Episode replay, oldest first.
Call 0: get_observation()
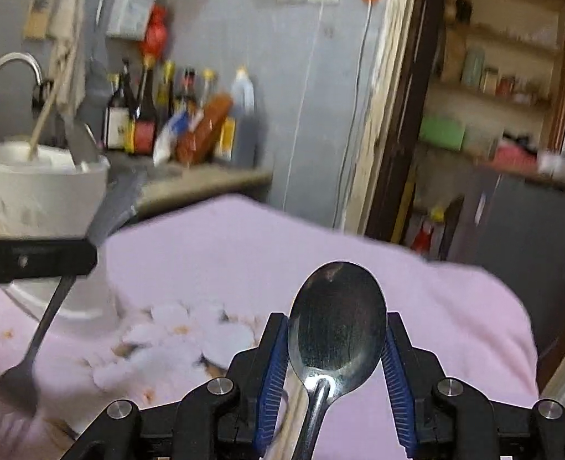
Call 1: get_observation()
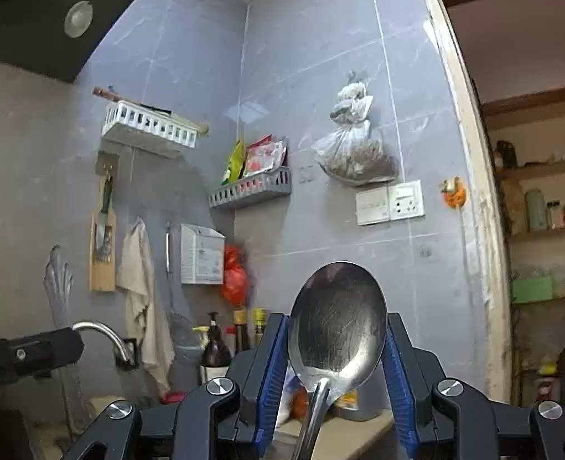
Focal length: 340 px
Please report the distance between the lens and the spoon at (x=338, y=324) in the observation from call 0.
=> Around 10.7 cm.
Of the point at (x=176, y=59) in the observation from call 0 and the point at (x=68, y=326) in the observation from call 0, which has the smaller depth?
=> That's the point at (x=68, y=326) in the observation from call 0.
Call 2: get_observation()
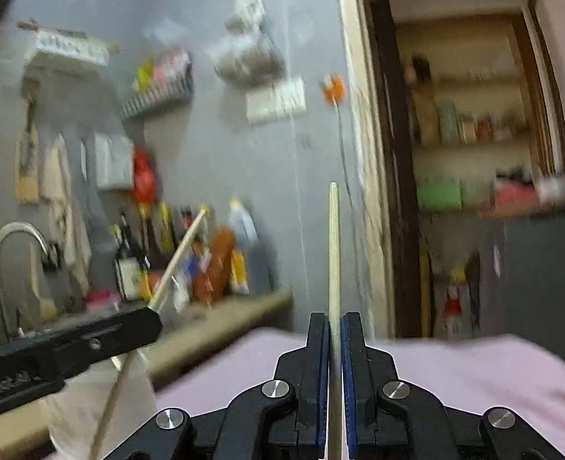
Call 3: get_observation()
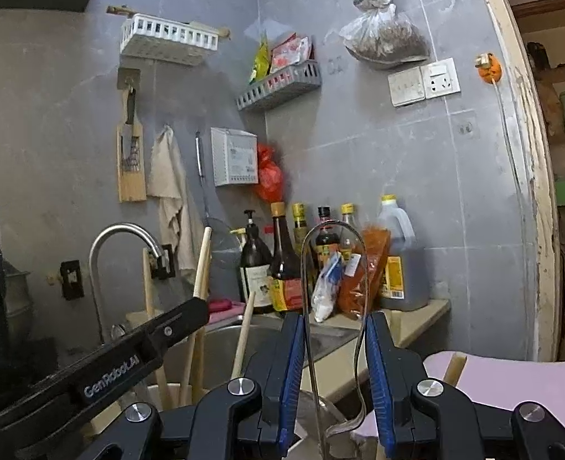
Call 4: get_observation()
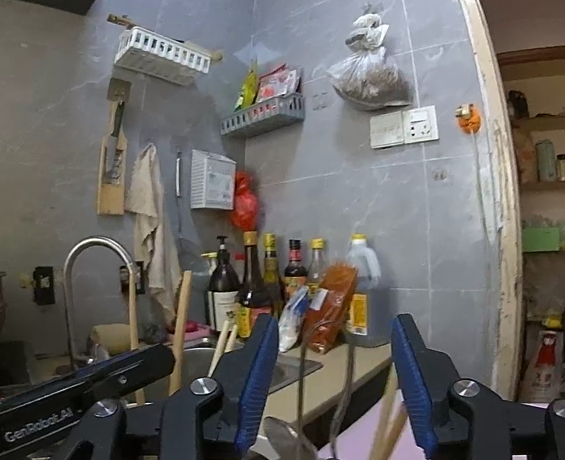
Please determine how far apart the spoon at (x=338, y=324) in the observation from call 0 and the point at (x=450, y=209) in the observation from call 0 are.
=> Roughly 170.7 cm in a straight line.
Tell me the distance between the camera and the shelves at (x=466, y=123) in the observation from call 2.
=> Approximately 172.9 cm.
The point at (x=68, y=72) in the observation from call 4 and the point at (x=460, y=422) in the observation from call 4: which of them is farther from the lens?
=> Farther: the point at (x=68, y=72) in the observation from call 4
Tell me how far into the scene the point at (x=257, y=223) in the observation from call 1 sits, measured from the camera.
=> About 106.5 cm.
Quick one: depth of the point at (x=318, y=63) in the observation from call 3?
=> 89.2 cm.
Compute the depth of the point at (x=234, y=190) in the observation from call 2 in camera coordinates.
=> Around 94.4 cm.
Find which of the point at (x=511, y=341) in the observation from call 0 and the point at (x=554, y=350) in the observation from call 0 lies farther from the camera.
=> The point at (x=554, y=350) in the observation from call 0 is farther.
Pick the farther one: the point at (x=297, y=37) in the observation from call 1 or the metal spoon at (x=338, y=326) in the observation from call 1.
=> My answer is the point at (x=297, y=37) in the observation from call 1.
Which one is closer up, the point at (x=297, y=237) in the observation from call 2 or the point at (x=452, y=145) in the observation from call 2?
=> It's the point at (x=297, y=237) in the observation from call 2.
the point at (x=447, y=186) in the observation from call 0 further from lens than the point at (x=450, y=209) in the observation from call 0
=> Yes
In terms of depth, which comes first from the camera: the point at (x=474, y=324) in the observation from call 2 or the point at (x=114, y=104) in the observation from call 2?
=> That would be the point at (x=114, y=104) in the observation from call 2.
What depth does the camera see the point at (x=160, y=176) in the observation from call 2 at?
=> The depth is 109.1 cm.
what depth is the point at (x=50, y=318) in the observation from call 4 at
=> About 61.1 cm.
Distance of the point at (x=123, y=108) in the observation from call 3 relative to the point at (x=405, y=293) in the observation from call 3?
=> About 79.2 cm, straight-line.
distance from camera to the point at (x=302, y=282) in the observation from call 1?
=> The point at (x=302, y=282) in the observation from call 1 sits about 92.7 cm away.
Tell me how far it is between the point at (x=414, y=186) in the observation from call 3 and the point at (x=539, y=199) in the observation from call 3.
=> I'd say 28.9 cm.
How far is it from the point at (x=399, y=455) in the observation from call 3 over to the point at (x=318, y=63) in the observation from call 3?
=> Roughly 98.6 cm.
